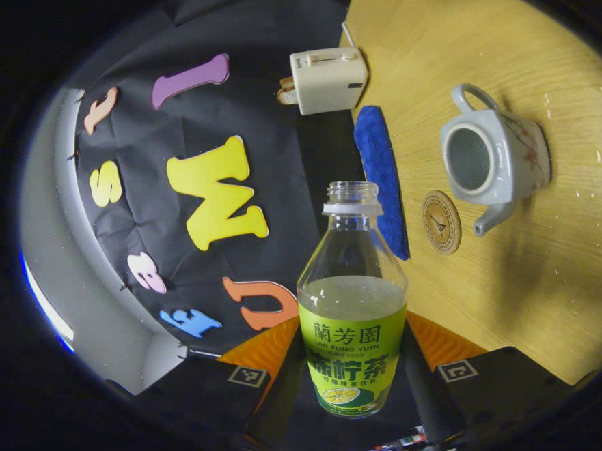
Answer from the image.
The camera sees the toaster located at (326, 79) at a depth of 31 centimetres.
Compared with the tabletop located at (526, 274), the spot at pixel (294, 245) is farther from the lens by 55 centimetres.
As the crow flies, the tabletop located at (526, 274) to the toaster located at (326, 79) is 43 centimetres.
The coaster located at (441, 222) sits 25 centimetres from the camera.
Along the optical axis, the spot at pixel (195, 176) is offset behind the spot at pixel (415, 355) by 53 centimetres.
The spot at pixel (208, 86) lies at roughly 51 centimetres from the camera.
